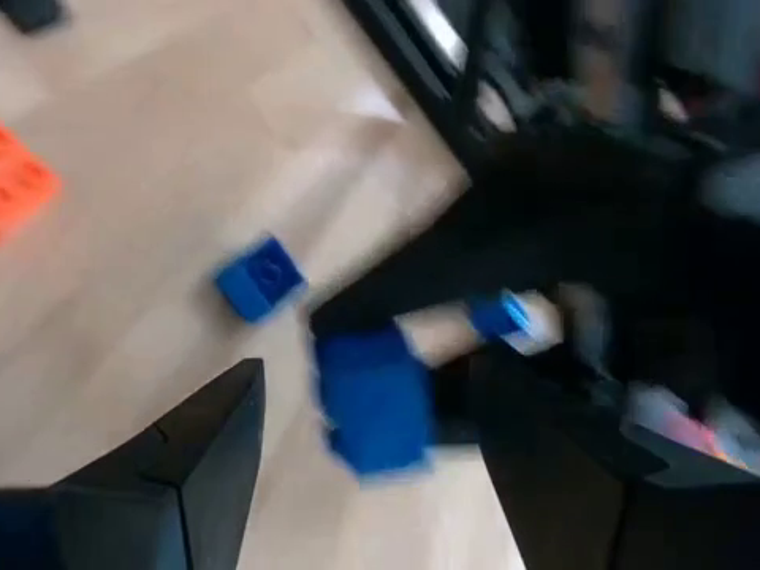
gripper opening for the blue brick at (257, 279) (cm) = 4
